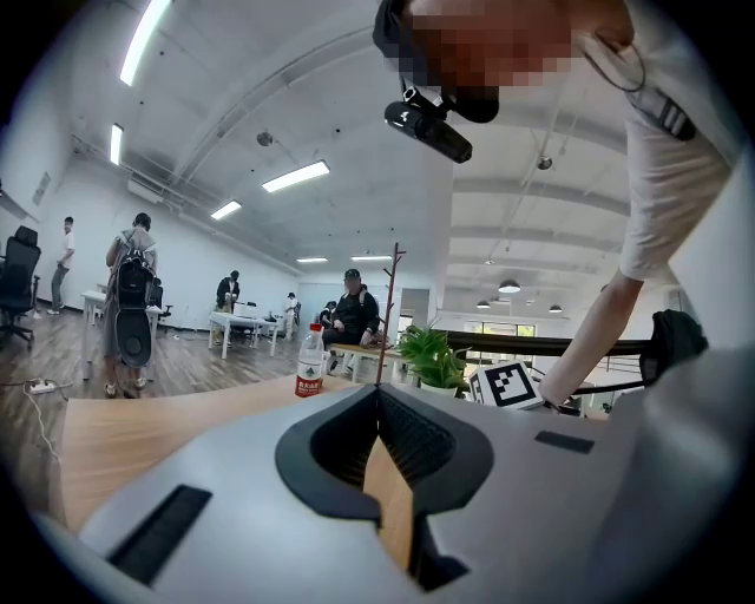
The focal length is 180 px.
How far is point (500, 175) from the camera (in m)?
2.483
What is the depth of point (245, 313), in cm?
346.5
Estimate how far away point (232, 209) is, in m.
2.937
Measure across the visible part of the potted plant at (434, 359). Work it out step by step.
Actual span ≈ 12.8 cm
Endpoints: (413, 373), (450, 349)
Apparent span = √((450 − 413)² + (373 − 349)²) = 44 px
